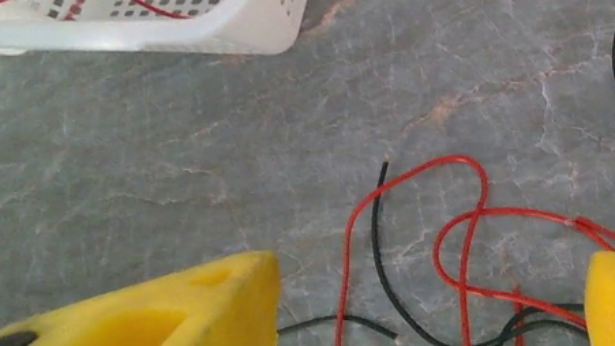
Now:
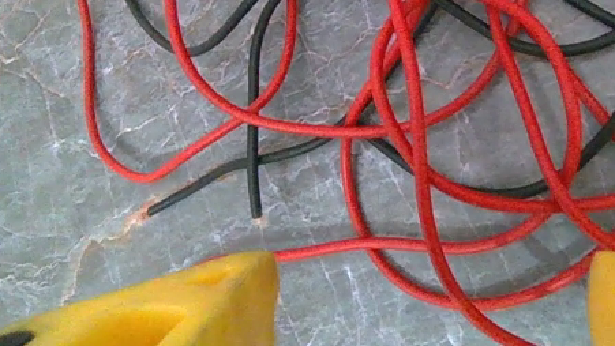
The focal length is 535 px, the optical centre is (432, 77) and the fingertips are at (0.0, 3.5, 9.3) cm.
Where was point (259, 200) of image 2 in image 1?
out of view
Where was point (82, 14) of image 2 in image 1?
[342, 276]
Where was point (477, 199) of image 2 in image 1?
out of view
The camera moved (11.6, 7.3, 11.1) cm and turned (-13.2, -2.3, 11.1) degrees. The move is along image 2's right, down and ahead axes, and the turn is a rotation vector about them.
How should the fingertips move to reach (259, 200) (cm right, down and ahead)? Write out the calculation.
Match in image 1: out of view, so can't triangulate
Estimated depth ≈ 15.9 cm
Right of the camera = (x − centre x) × depth / focal length = (259 − 432) × 15.9 / 535 = -5.1 cm
Down from the camera = (y − centre y) × depth / focal length = (200 − 77) × 15.9 / 535 = 3.7 cm
From the fingertips = (right, down, depth) − fingertips = (-5.1, 3.7, 15.9) − (0.0, 3.5, 9.3) = (-5.1, 0.2, 6.6) cm
Between the fingers? no
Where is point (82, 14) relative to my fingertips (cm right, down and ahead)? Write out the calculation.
Match in image 1: (342, 276)
Lens distortion: small
Corrected for the turn = (342, 276) rotated by (13.2, 2.3, -11.1) degrees = (394, 155)
Disparity in x = 394 − 82 = 312 px
Pixels from centre = 394 − 432 = -38 px
Depth = (focal length × move right − pixels from centre × move ahead) / disparity = (535 × 11.6 − (-38) × 11.1) / 312 = (6206 − (-421.8)) / 312 = 6627.8 / 312 = 21.2 cm
Right of the camera = (x − centre x) × depth / focal length = (82 − 432) × 21.2 / 535 = -13.9 cm
Down from the camera = (y − centre y) × depth / focal length = (14 − 77) × 21.2 / 535 = -2.5 cm
From the fingertips = (right, down, depth) − fingertips = (-13.9, -2.5, 21.2) − (0.0, 3.5, 9.3) = (-13.9, -6.0, 11.9) cm
Between the fingers? no
